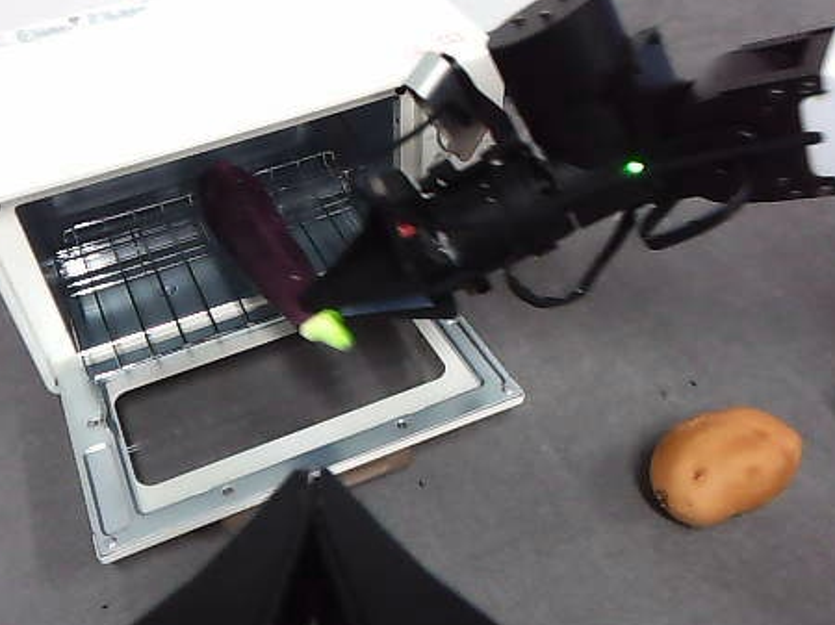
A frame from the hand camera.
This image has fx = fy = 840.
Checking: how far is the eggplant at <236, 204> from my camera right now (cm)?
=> 57.9 cm from the camera.
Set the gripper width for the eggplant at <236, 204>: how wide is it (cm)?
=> roughly 4.0 cm
